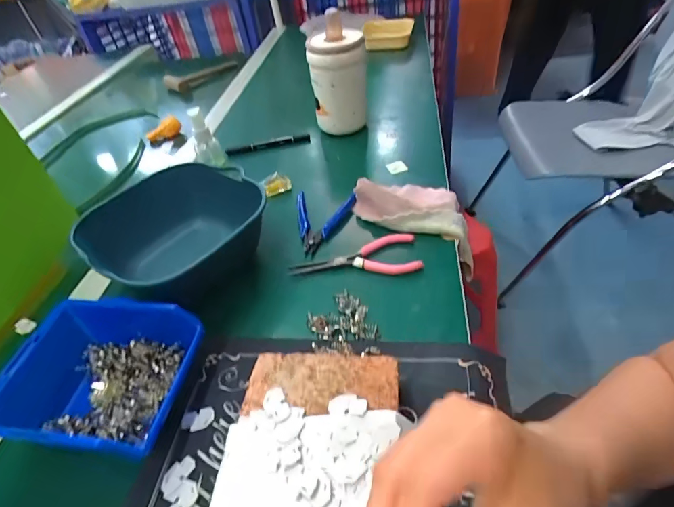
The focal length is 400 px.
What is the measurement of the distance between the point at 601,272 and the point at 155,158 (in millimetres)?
1265

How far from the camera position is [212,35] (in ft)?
5.753

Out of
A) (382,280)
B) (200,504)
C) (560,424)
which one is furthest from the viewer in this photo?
(382,280)

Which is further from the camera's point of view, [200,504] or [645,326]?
[645,326]

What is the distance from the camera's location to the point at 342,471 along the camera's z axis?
243mm

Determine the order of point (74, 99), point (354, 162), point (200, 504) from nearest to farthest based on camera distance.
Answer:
point (200, 504) < point (354, 162) < point (74, 99)

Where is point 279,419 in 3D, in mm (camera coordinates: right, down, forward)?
(-39, 113, 272)

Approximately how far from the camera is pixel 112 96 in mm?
1515

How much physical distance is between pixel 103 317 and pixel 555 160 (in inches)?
57.04

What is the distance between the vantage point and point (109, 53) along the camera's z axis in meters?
1.569

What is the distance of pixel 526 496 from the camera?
0.566 feet

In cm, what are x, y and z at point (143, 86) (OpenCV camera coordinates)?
(-70.8, -60.9, 146.1)

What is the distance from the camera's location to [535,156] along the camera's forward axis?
137.3 centimetres

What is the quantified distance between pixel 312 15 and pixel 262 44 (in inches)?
15.90

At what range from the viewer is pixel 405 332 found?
1.211 ft

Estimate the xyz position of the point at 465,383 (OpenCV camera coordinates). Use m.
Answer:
(0.106, 0.107, 0.329)

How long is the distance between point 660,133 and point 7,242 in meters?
1.617

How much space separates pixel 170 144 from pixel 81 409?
22.22 inches

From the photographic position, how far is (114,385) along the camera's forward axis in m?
0.350

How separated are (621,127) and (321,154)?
39.94 inches

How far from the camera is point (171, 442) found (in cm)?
31.9

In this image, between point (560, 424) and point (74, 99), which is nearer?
point (560, 424)

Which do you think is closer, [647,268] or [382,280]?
[382,280]
